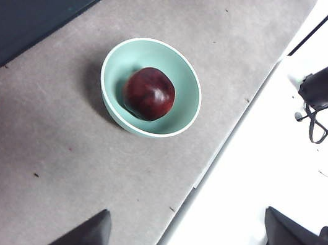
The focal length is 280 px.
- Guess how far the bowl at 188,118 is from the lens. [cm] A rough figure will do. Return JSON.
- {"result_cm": 34}
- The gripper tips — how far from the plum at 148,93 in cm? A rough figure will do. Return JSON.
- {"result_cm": 22}
